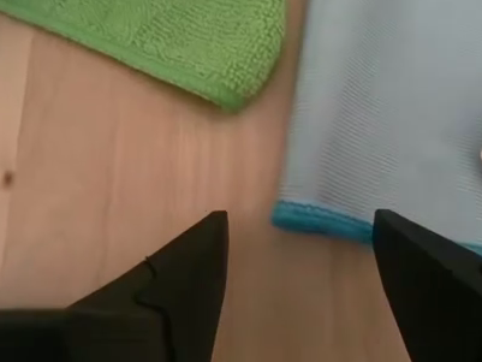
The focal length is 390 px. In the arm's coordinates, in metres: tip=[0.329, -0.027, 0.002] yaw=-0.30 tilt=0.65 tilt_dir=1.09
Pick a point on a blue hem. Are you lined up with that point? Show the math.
Blue hem: pixel (303, 218)
Spot straight below the gripper: (299, 232)
Gap right in the picture ≈ 0.001 m
Gap up in the picture ≈ 0.004 m
Picture right, in the arm's axes = (cos(yaw), sin(yaw)) = (cos(-0.30), sin(-0.30)) = (0.955, -0.296)
Picture up, in the arm's axes = (-sin(yaw), cos(yaw)) = (0.296, 0.955)
Move = gap right · picture right + gap up · picture up = 0.001 · (0.955, -0.296) + 0.004 · (0.296, 0.955) = (0.002, 0.004) m
Goal = tip + move = (0.329, -0.027) + (0.002, 0.004) = (0.331, -0.023) m
Length of the move = √(0.002² + 0.004²) = 0.004 m
Lined up (within 0.02 m)? 0.004 < 0.02, so yes
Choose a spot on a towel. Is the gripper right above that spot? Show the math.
Towel: pixel (172, 4)
Spot straight below the gripper: (299, 232)
Gap right in the picture ≈ -0.040 m
Gap up in the picture ≈ 0.069 m
Picture right, in the arm's axes = (cos(yaw), sin(yaw)) = (cos(-0.30), sin(-0.30)) = (0.955, -0.296)
Picture up, in the arm's axes = (-sin(yaw), cos(yaw)) = (0.296, 0.955)
Move = gap right · picture right + gap up · picture up = -0.040 · (0.955, -0.296) + 0.069 · (0.296, 0.955) = (-0.018, 0.078) m
Goal = tip + move = (0.329, -0.027) + (-0.018, 0.078) = (0.311, 0.051) m
Length of the move = √((-0.018)² + 0.078²) = 0.080 m
Lined up (within 0.02 m)? 0.080 ≥ 0.02, so no
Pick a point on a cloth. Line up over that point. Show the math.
Cloth: pixel (445, 21)
Spot straight below the gripper: (299, 232)
Gap right in the picture ≈ 0.055 m
Gap up in the picture ≈ 0.077 m
Picture right, in the arm's axes = (cos(yaw), sin(yaw)) = (cos(-0.30), sin(-0.30)) = (0.955, -0.296)
Picture up, in the arm's axes = (-sin(yaw), cos(yaw)) = (0.296, 0.955)
Move = gap right · picture right + gap up · picture up = 0.055 · (0.955, -0.296) + 0.077 · (0.296, 0.955) = (0.075, 0.057) m
Goal = tip + move = (0.329, -0.027) + (0.075, 0.057) = (0.404, 0.030) m
Length of the move = √(0.075² + 0.057²) = 0.094 m
Lined up already (within 0.02 m)? 0.094 ≥ 0.02, so no
